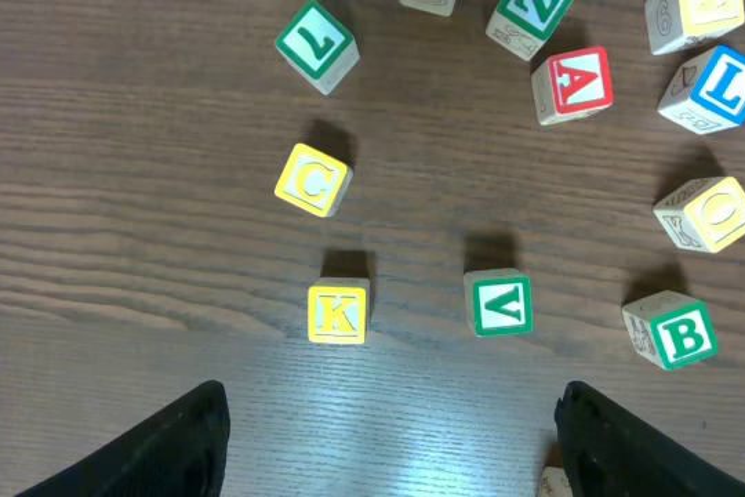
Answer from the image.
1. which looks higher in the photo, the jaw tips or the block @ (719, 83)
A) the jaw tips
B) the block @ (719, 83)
B) the block @ (719, 83)
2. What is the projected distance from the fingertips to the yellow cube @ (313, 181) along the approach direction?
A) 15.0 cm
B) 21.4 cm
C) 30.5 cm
A) 15.0 cm
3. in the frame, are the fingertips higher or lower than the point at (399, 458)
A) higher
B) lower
A) higher
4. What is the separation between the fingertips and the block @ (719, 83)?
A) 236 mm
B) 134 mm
A) 236 mm
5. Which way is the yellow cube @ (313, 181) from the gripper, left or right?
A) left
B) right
A) left
